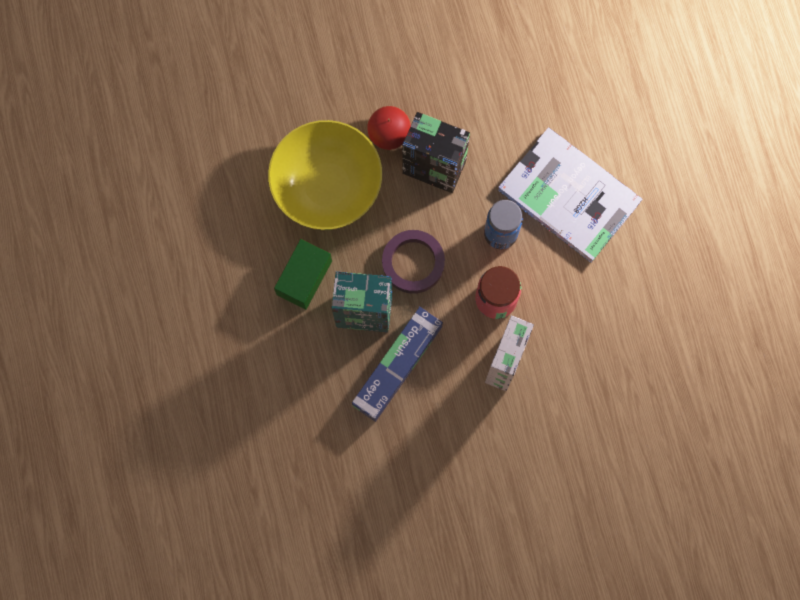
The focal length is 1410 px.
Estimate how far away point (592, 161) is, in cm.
249.2
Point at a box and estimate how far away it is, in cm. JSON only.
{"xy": [509, 353], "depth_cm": 227.0}
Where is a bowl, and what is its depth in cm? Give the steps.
Position in the image: (325, 174)
Edges: (286, 214), (364, 135)
Apparent size = √((364 − 286)² + (214 − 135)²) = 111 px
Real size ≈ 19.5 cm
Distance = focal length × real size ÷ apparent size = 1410 × 19.5 ÷ 111 = 247.7 cm
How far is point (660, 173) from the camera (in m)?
2.511
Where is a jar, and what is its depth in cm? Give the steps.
Position in the image: (503, 224)
Edges: (486, 219), (519, 229)
Apparent size = √((519 − 486)² + (229 − 219)²) = 34 px
Real size ≈ 5.9 cm
Distance = focal length × real size ÷ apparent size = 1410 × 5.9 ÷ 34 = 244.7 cm
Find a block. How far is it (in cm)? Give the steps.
Position in the image: (303, 274)
Edges: (289, 300), (317, 247)
Apparent size = √((317 − 289)² + (300 − 247)²) = 60 px
Real size ≈ 10.4 cm
Distance = focal length × real size ÷ apparent size = 1410 × 10.4 ÷ 60 = 244.4 cm
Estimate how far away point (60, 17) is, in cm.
257.7
